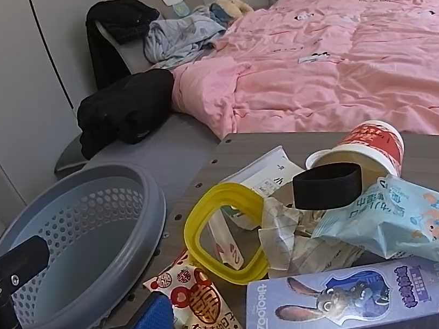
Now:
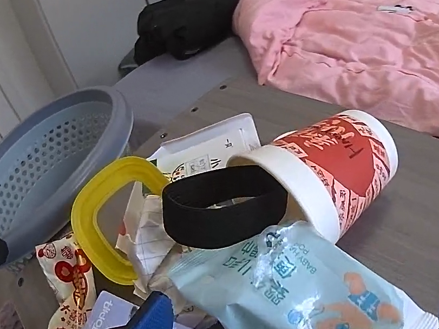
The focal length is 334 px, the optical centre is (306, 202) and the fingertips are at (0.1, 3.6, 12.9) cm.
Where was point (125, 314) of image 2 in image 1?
[282, 286]
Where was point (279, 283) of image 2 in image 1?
[397, 205]
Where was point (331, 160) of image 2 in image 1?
[380, 144]
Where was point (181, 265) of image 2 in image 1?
[321, 229]
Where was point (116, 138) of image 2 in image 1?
[158, 194]
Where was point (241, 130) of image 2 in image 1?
[283, 157]
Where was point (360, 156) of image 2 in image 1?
[390, 141]
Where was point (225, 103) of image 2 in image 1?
[239, 151]
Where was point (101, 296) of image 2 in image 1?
[250, 286]
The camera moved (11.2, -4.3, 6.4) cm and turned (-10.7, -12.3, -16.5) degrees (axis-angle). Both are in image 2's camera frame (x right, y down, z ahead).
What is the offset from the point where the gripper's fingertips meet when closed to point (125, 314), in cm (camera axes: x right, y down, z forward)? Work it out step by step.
Match in image 1: (282, 286)
Lens distortion: too large to triangulate
Estimated depth: about 14.3 cm
Right of the camera: about -9.1 cm
Down from the camera: about 5.6 cm
From the fingertips = (right, down, depth) - fingertips = (-9.1, 5.6, 14.3) - (0.1, 3.6, 12.9) = (-9.2, 2.0, 1.4) cm
Would closing now pinch that exact spot? no
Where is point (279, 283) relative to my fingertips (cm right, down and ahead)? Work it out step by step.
Match in image 1: (397, 205)
Lens distortion: small
Without the rotation = (397, 205) rotated by (10.7, 12.3, 16.5) degrees = (485, 180)
Shift in x = 485 - 279 = 206 px
Pixels from centre = 485 - 306 = 179 px
Depth = (focal length * move right - pixels from centre * move ahead) / shift = (334 * 11.2 - 179 * 6.4) / 206 = (3740.8 - 1145.6) / 206 = 2595.2 / 206 = 12.6 cm
Right of the camera = (x - centre x) * depth / focal length = (279 - 306) * 12.6 / 334 = -1.0 cm
Down from the camera = (y - centre y) * depth / focal length = (283 - 202) * 12.6 / 334 = 3.1 cm
From the fingertips = (right, down, depth) - fingertips = (-1.0, 3.1, 12.6) - (0.1, 3.6, 12.9) = (-1.1, -0.5, -0.3) cm
Would closing now pinch that exact spot? yes
